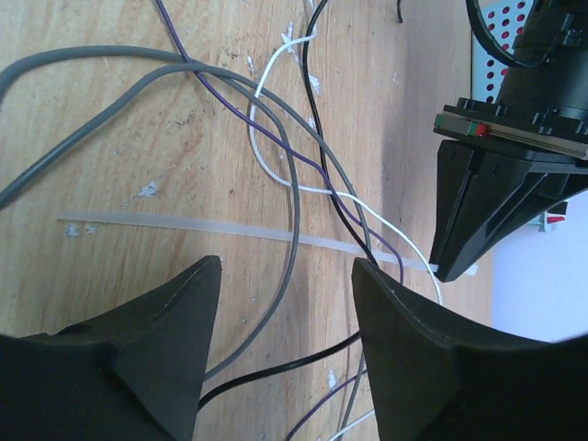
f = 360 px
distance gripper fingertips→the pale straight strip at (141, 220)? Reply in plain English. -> The pale straight strip at (141, 220) sits 5.7 centimeters from the gripper's fingertips.
